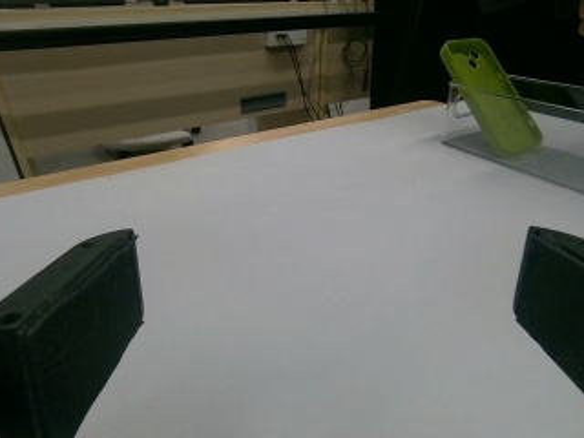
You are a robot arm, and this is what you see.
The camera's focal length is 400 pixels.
- depth of the spot at pixel [194, 261]: 28.3 cm
- the spot at pixel [349, 396] observed depth: 18.8 cm
- point-to-point distance the spot at pixel [349, 396]–the spot at pixel [194, 261]: 14.6 cm
- depth at the spot at pixel [555, 123]: 37.8 cm
